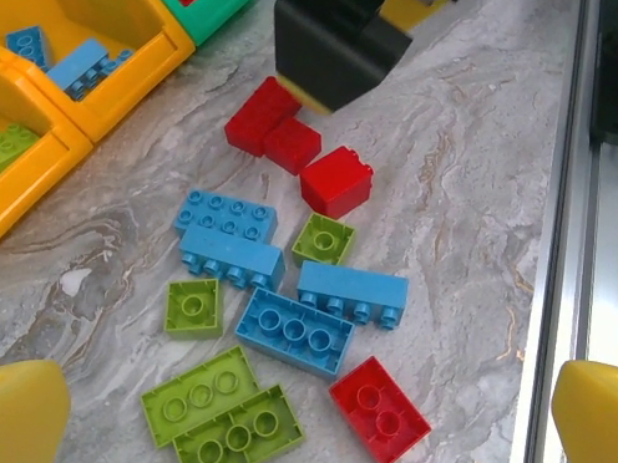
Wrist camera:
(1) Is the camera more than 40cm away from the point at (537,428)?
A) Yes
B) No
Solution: B
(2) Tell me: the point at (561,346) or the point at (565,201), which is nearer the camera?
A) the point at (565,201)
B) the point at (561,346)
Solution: B
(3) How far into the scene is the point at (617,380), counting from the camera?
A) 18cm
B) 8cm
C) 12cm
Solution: B
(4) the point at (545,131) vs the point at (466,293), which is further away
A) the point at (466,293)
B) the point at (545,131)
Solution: B
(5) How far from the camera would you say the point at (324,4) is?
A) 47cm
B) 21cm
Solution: B
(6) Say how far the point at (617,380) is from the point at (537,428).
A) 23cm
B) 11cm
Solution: A
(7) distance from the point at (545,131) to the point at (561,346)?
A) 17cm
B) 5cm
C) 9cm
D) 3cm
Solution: A
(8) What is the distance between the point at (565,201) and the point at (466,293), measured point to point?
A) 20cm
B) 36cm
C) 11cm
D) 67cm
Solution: C
